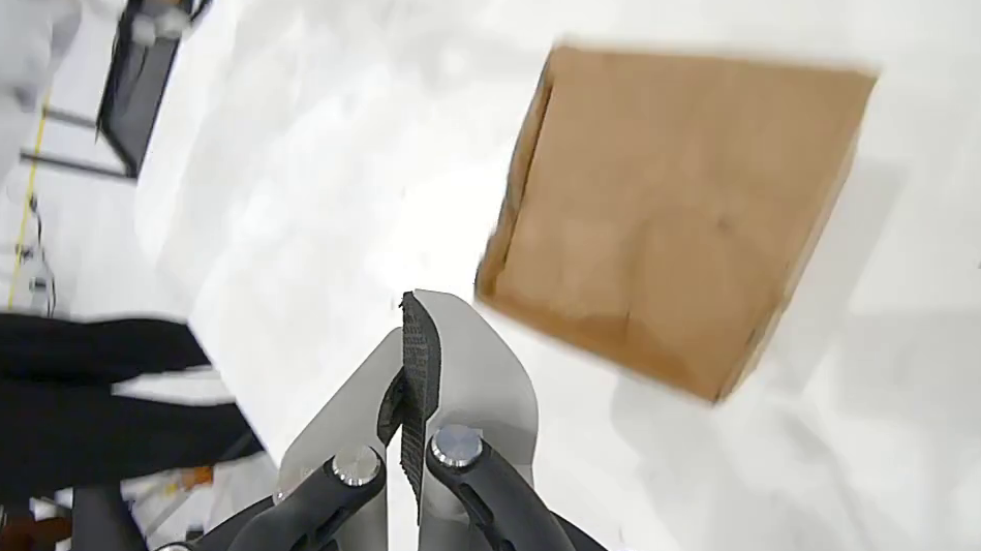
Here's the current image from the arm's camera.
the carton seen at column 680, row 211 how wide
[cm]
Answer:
It's about 8.8 cm across.
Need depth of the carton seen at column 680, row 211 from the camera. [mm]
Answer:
The carton seen at column 680, row 211 sits about 129 mm away.
